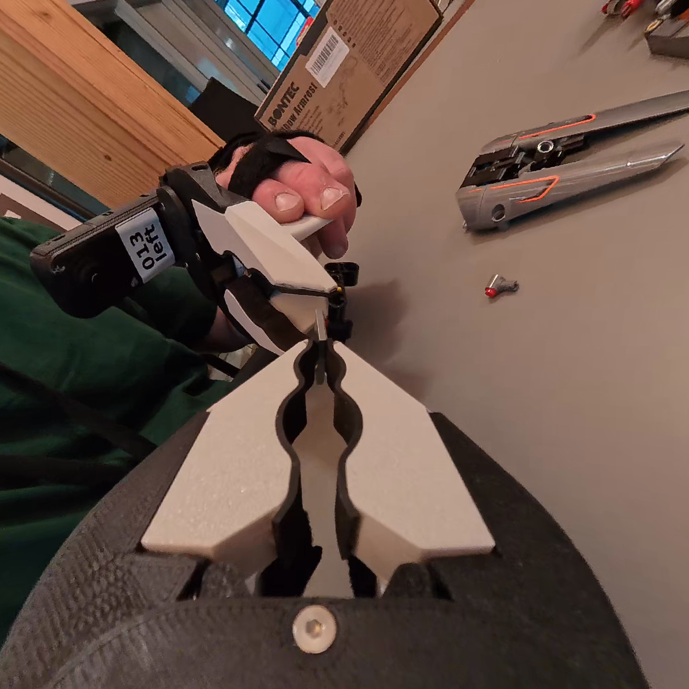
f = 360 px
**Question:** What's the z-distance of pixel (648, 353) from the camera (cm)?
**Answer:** Depth: 13.3 cm.

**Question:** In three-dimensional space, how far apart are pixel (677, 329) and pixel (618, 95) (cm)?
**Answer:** About 16.1 cm, straight-line.

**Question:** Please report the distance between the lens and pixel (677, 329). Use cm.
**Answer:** Around 13.1 cm.

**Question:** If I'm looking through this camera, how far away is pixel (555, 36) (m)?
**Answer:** Pixel (555, 36) sits about 0.314 m away.

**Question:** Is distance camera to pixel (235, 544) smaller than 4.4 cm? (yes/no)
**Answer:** No.

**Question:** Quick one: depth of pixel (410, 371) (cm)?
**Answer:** Looks like 22.2 cm.

